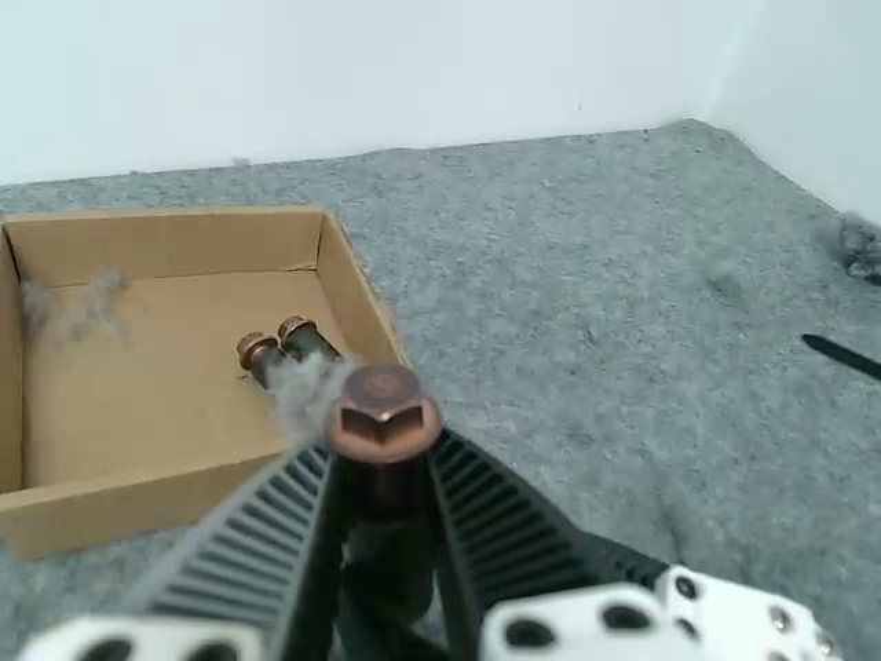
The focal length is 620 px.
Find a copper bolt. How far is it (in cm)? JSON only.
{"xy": [383, 420], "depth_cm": 11.6}
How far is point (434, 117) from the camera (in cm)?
61.2
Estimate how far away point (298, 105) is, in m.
0.53
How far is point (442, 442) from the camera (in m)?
0.12
